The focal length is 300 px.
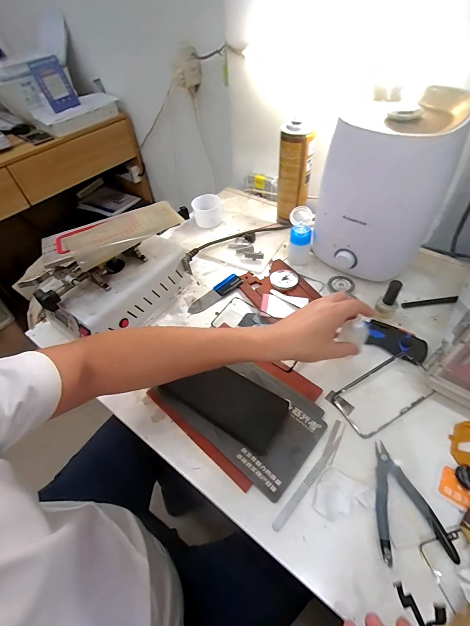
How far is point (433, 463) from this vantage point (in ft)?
1.21

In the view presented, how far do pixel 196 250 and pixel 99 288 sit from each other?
215mm

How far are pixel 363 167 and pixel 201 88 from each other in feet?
2.30

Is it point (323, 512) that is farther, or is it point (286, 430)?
point (286, 430)

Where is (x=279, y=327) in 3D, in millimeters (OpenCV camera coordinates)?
(56, 19, 379)

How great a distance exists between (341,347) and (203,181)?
46.78 inches

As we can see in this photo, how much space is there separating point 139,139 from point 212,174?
0.32 m

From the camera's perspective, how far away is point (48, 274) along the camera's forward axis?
0.47 meters

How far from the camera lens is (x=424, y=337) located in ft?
1.60

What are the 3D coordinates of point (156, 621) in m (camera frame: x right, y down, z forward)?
(-0.086, 0.338, 0.333)

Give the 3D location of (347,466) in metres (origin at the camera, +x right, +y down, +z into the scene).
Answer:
(0.137, 0.187, 0.371)

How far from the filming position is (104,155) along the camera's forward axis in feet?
3.82

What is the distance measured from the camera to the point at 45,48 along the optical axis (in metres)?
1.06

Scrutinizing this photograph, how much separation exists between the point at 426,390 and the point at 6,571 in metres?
0.48

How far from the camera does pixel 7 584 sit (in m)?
0.20

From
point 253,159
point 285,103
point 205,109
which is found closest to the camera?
point 285,103

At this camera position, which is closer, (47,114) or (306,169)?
(306,169)

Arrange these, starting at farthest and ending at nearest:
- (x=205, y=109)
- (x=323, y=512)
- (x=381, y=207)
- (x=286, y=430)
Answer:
(x=205, y=109), (x=381, y=207), (x=286, y=430), (x=323, y=512)

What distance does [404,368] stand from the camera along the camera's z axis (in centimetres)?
44.7

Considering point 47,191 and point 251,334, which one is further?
point 47,191

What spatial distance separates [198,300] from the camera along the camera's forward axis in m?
0.58

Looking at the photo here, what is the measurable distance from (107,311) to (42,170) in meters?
0.90

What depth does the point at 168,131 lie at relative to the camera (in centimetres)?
113.2
